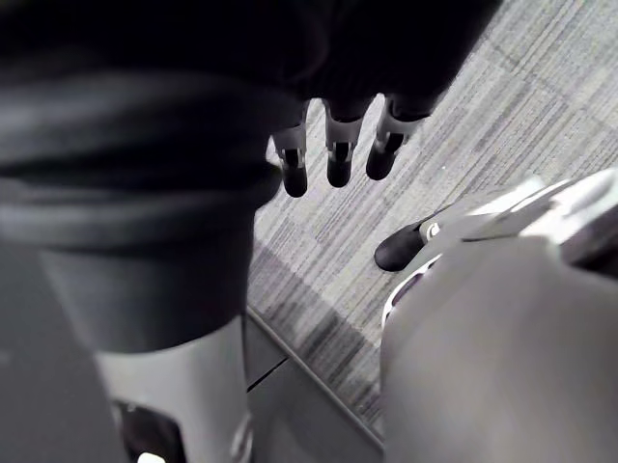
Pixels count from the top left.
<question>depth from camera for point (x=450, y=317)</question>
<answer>It's 10.7 cm away.</answer>
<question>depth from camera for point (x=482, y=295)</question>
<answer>It's 10.3 cm away.</answer>
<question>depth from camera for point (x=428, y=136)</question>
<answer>It's 57.0 cm away.</answer>
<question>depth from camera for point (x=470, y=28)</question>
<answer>It's 6.6 cm away.</answer>
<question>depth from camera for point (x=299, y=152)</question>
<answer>It's 15.9 cm away.</answer>
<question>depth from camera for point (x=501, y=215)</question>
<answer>It's 17.1 cm away.</answer>
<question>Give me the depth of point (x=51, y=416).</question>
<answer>Close to 18.9 cm.</answer>
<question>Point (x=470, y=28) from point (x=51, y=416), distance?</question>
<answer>The distance is about 28.9 cm.</answer>
